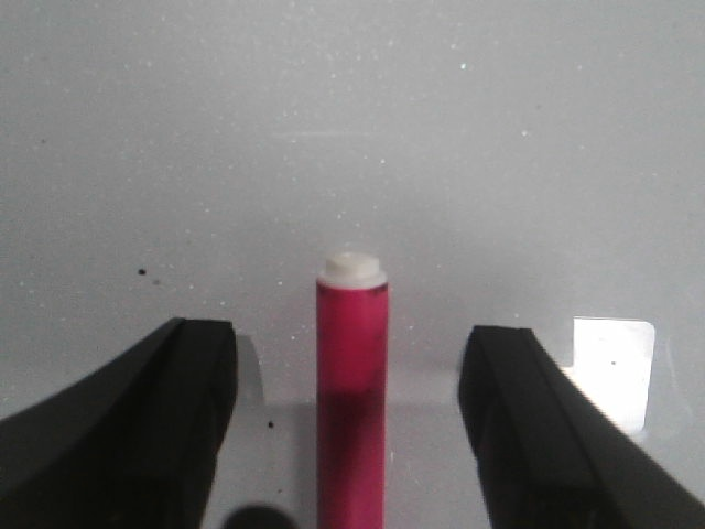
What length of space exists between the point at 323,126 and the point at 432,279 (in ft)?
0.14

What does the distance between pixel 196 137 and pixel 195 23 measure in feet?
0.08

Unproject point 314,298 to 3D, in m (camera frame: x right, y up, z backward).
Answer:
(-0.009, -0.014, -0.127)

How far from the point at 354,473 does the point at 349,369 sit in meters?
0.03

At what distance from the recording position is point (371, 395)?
0.12 m

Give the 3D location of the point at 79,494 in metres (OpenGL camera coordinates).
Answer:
(-0.034, -0.032, -0.068)

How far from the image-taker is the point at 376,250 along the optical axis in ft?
0.41

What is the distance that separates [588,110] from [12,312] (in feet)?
0.46

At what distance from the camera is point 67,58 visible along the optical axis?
122 millimetres

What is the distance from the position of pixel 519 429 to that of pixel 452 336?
0.05 meters

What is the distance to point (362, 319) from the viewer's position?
118mm

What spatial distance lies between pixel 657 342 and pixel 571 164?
0.05m

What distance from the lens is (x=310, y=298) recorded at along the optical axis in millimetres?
127

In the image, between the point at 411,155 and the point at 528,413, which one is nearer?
the point at 528,413

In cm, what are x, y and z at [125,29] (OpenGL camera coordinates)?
(-5.1, 4.7, -12.1)

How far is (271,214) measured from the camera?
0.12 metres

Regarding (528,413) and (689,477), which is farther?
(689,477)

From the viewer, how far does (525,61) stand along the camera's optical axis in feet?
0.39

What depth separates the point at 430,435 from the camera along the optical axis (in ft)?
0.43

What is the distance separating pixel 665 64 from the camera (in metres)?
0.12
